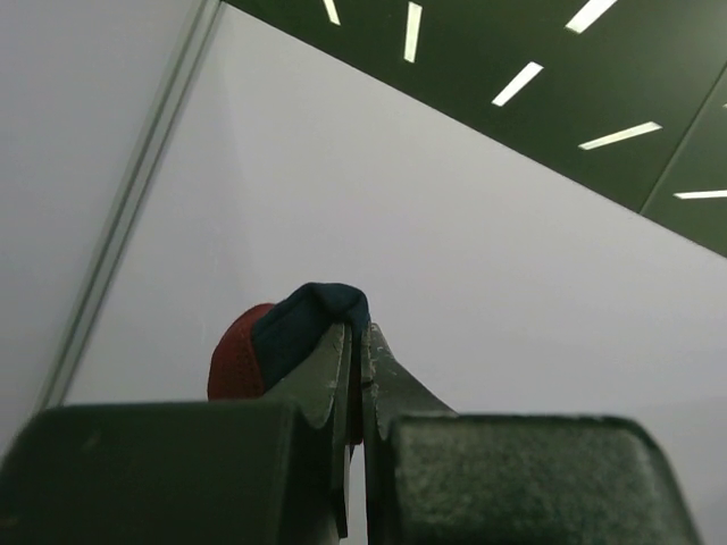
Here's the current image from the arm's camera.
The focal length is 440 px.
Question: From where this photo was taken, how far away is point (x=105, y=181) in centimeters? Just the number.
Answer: 60.6

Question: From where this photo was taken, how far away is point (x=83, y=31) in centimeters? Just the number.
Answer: 47.0

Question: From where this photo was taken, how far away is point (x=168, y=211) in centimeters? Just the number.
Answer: 67.4

